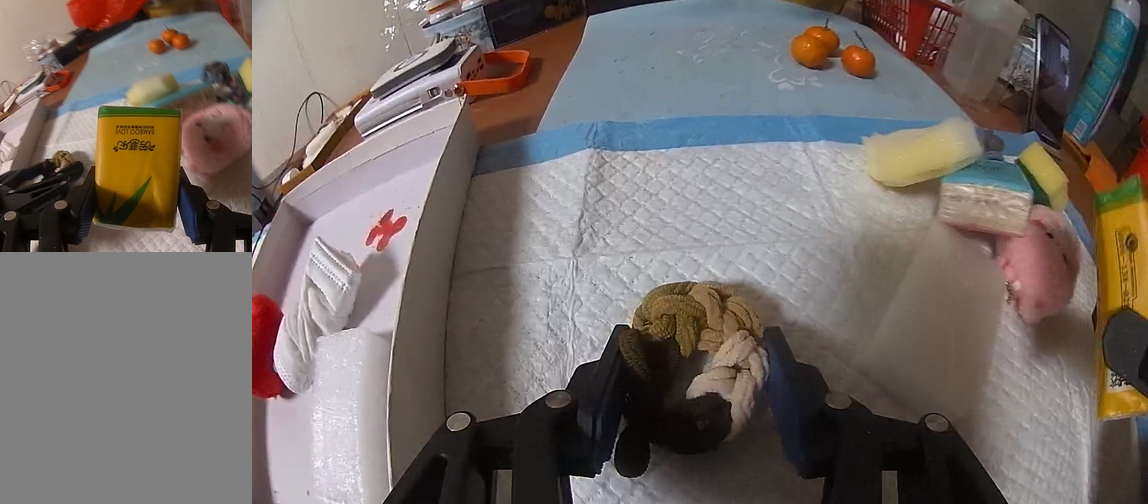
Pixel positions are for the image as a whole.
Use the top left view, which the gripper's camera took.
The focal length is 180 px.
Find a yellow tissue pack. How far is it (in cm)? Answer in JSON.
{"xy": [138, 159], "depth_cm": 9.8}
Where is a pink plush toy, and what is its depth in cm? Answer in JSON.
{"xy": [219, 139], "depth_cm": 13.9}
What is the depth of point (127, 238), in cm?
15.1
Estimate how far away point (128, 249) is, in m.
0.142
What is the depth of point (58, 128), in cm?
32.6
